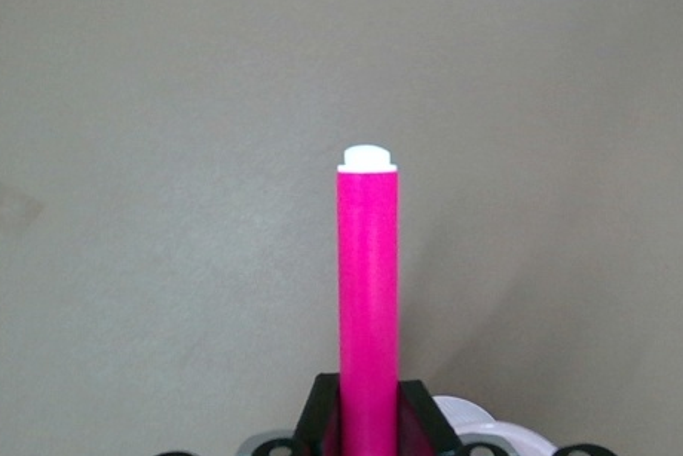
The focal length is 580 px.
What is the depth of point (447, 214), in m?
0.338
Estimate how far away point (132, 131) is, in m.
0.323
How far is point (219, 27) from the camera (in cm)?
34.0
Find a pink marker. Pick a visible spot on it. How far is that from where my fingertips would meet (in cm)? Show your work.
Where the fingertips would meet: pixel (373, 409), depth ≈ 16.4 cm
Pink marker: pixel (367, 178), depth ≈ 13.1 cm
Forward = object depth - fingertip depth = 13.1 - 16.4 = -3.3 cm
Right of the fingertips ≈ 0.1 cm
Down from the fingertips ≈ -6.5 cm
Distance = √(forward² + right² + down²) = √((-3.3)² + 0.1² + (-6.5)²) = 7.3 cm
